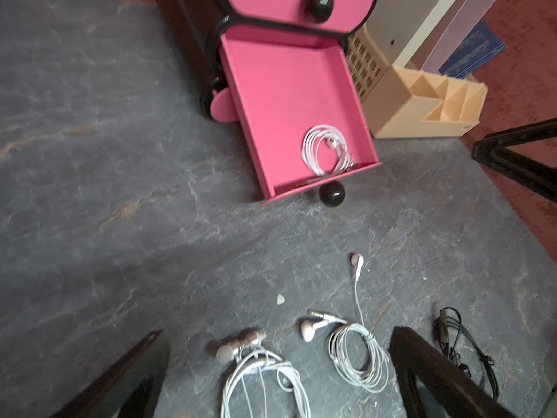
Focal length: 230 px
Judging by eye, point (343, 101) is 32.6 cm from the camera.
Point (551, 158) lies at a distance from point (343, 101) of about 52.9 cm.
Along the camera's viewing axis, point (401, 345) is 8.8 cm out.
Between point (551, 158) and point (401, 381), the greater distance from the camera belongs to point (551, 158).
Depth-wise, of point (394, 151) and point (234, 261), the nearer is point (234, 261).
Point (212, 245) lies at roughly 24.0 cm from the camera.
